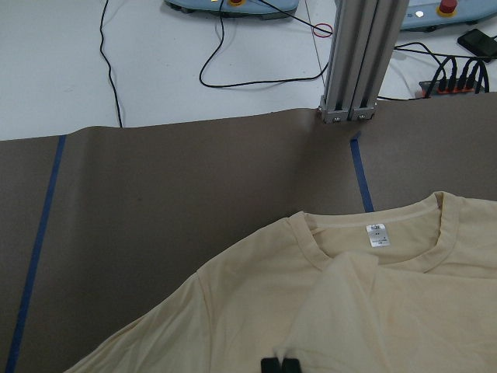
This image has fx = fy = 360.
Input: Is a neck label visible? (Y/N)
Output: Y.
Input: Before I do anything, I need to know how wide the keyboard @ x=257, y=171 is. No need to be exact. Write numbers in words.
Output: Not in the image.
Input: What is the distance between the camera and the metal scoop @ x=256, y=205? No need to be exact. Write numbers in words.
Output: No metal scoop in view.
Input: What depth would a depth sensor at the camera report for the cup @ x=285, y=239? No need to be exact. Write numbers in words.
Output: No cup visible.
